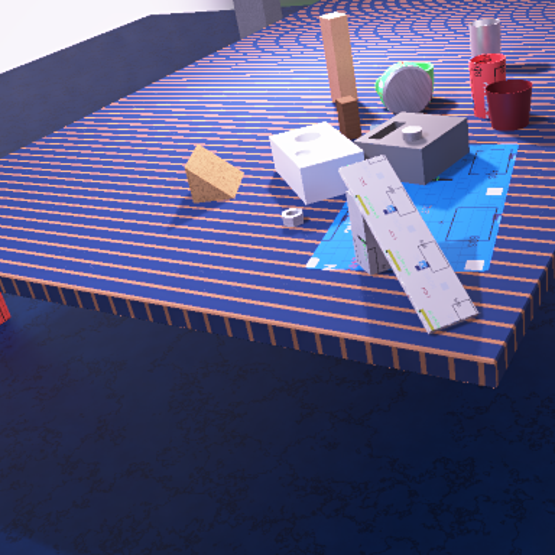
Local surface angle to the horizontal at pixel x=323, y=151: 0°
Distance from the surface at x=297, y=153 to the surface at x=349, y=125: 18.3 centimetres
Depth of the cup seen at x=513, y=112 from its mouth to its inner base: 5.3 centimetres
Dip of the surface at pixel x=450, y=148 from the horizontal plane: 90°
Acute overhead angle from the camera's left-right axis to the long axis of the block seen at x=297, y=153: 74°
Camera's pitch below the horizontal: 28°
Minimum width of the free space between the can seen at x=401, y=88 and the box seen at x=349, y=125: 5.7 centimetres
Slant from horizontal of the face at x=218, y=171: 43°
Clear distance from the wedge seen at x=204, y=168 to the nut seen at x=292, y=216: 12.6 centimetres
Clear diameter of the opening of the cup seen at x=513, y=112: 6.6 centimetres
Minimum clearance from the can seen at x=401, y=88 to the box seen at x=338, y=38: 11.8 centimetres
